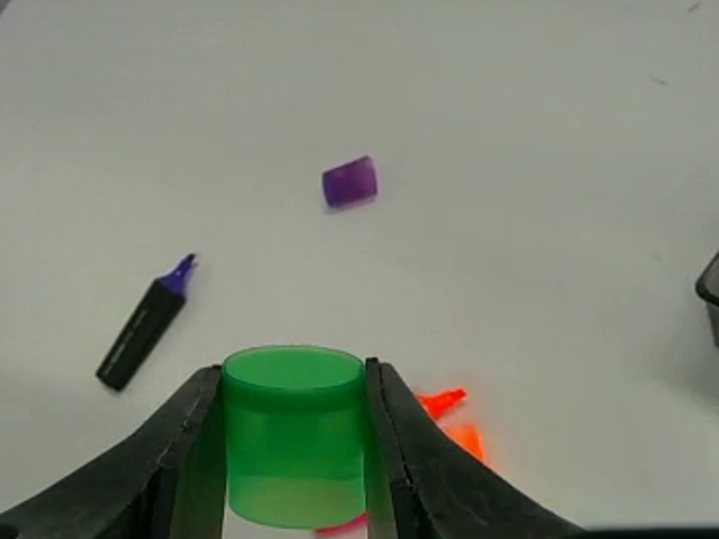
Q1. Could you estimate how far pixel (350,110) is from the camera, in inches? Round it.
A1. Approximately 21 in.

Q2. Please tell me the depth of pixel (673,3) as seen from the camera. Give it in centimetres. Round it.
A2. The camera is 46 cm from pixel (673,3).

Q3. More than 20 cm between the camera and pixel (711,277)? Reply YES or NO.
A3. YES

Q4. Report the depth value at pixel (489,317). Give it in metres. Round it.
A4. 0.42 m, roughly.

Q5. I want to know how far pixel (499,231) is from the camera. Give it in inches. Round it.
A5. It's 17 in away.

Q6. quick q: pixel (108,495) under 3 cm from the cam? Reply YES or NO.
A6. NO

